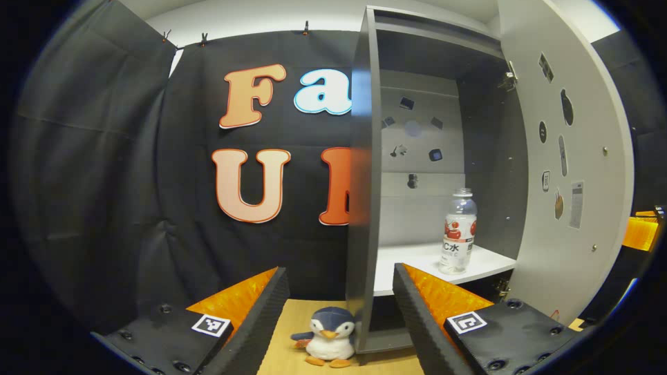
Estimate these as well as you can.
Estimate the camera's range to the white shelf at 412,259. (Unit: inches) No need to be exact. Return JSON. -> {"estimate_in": 19}
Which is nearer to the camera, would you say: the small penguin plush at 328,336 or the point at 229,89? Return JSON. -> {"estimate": "small penguin plush at 328,336"}
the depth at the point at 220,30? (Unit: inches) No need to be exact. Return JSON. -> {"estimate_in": 30}
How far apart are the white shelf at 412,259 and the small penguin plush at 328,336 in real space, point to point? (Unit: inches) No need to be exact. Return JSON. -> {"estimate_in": 11}
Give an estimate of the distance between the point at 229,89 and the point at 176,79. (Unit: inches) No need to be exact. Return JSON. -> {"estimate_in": 13}
